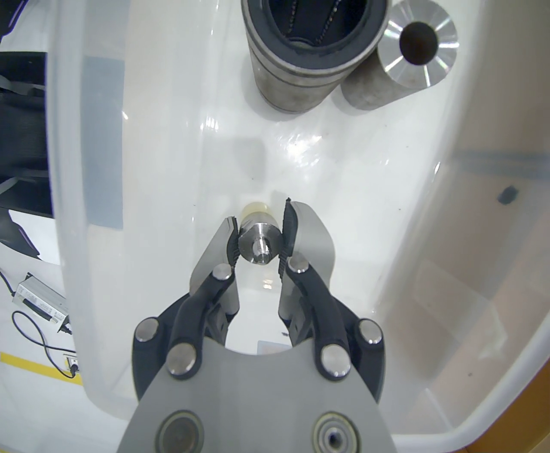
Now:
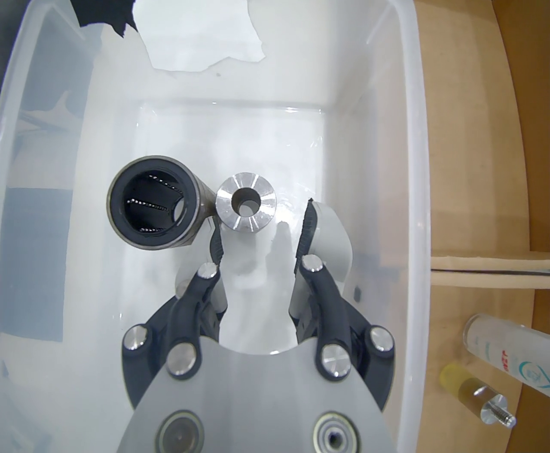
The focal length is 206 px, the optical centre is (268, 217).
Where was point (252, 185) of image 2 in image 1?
[431, 21]
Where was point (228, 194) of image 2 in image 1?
[398, 28]
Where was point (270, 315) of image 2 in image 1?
[358, 214]
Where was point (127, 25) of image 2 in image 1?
out of view
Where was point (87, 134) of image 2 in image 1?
out of view
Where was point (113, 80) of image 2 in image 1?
out of view
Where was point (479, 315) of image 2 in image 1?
out of view
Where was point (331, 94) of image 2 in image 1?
out of view
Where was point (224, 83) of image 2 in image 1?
out of view
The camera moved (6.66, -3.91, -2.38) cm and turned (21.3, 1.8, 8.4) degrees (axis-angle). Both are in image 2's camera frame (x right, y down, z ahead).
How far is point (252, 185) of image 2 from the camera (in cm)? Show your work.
Match in image 1: (431, 21)
Lens distortion: too large to triangulate
Depth ≈ 12.9 cm
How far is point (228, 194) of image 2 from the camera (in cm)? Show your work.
Match in image 1: (398, 28)
Lens distortion: too large to triangulate
Depth ≈ 12.9 cm
